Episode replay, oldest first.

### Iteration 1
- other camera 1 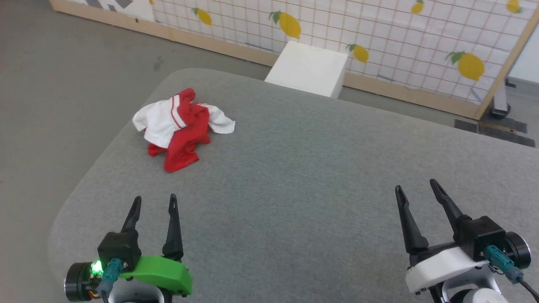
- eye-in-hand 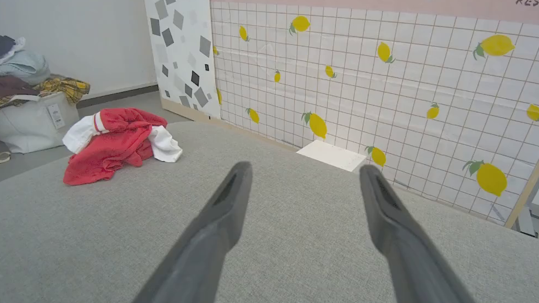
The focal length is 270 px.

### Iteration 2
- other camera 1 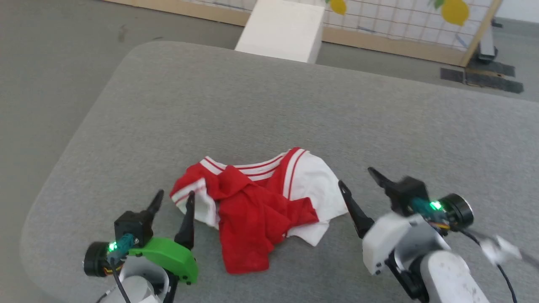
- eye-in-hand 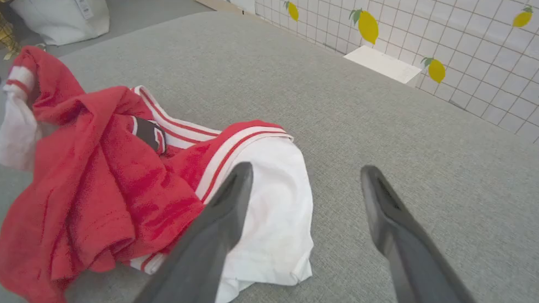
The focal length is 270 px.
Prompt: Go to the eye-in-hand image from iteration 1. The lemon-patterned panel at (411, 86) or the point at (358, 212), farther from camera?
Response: lemon-patterned panel at (411, 86)

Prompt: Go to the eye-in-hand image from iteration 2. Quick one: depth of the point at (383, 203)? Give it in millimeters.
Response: 84

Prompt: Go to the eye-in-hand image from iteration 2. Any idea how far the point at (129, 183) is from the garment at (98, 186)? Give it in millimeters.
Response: 17

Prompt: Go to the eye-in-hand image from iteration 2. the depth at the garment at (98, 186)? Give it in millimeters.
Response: 170

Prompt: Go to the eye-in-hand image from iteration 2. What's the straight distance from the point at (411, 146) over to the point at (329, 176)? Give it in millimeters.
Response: 101

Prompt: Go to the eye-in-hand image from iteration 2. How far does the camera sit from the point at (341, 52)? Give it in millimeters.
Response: 980

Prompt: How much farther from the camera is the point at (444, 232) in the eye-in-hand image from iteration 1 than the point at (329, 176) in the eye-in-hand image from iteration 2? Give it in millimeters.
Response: 80

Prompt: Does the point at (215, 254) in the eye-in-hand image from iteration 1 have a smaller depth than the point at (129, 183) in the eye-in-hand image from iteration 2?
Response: Yes.

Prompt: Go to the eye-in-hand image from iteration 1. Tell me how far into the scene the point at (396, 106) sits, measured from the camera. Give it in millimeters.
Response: 822

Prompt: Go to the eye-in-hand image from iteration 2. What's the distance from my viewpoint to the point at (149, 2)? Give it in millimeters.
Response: 1579

